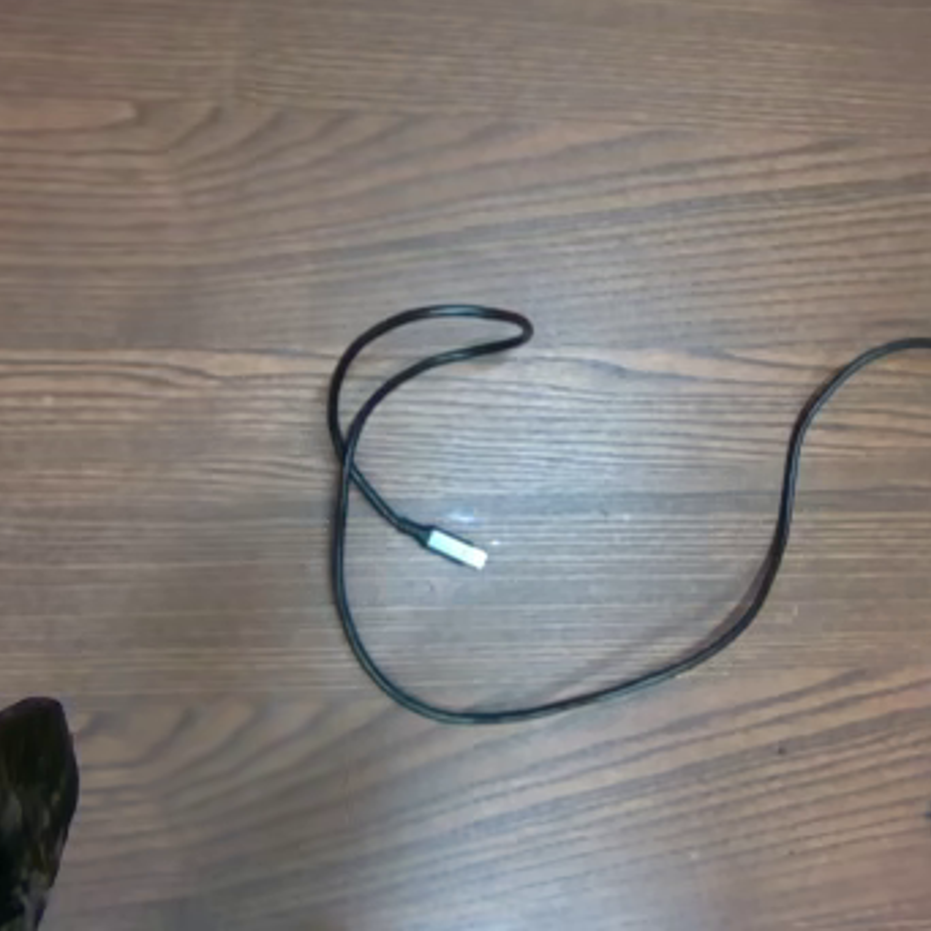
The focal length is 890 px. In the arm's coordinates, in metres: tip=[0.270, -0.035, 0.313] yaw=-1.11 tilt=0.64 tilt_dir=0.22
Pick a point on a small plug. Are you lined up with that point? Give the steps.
Small plug: at (453, 548)
Going straight down, the gripper lands at: (393, 626)
Gap right in the image ≈ 0.027 m
Gap up in the image ≈ 0.037 m
Image right, in the arm's axes = (cos(yaw), sin(yaw)) = (cos(-1.11), sin(-1.11)) = (0.445, -0.896)
Image up, in the arm's axes = (-sin(yaw), cos(yaw)) = (0.896, 0.445)
Move = gap right × image right + gap up × image up = 0.027 × (0.445, -0.896) + 0.037 × (0.896, 0.445) = (0.045, -0.008) m
New position = tip + move = (0.270, -0.035) + (0.045, -0.008) = (0.315, -0.043) m
Length of the move = √(0.045² + (-0.008)²) = 0.046 m
Lined up (within 0.02 m)? 0.046 ≥ 0.02, so no
